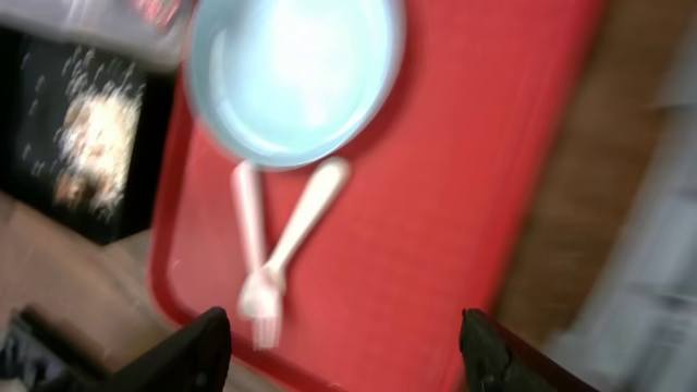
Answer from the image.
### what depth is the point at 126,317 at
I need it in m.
0.388m.

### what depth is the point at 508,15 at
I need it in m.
0.237m.

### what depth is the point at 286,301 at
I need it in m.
0.311m.

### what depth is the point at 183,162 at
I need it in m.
0.337m.

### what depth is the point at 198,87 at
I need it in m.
0.309m.

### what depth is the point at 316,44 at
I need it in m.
0.281m.

